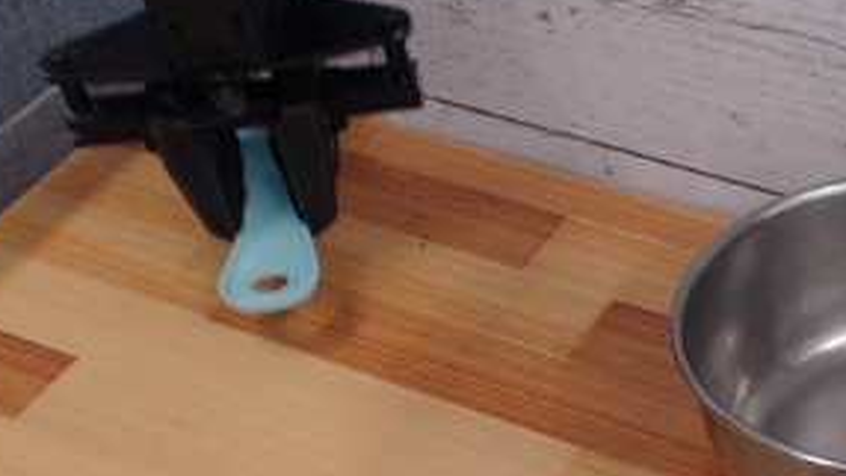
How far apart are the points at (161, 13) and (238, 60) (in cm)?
2.5
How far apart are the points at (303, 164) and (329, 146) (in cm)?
1.1
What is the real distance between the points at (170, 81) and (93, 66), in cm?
2.2
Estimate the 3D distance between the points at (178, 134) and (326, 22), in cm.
5.2
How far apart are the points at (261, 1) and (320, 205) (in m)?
0.070
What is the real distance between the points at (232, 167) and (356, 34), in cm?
7.2
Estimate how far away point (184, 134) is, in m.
0.505
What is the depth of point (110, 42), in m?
0.501
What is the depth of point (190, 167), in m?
0.515
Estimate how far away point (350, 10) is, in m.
0.499
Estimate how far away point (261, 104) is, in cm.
51.0
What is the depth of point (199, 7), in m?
0.472
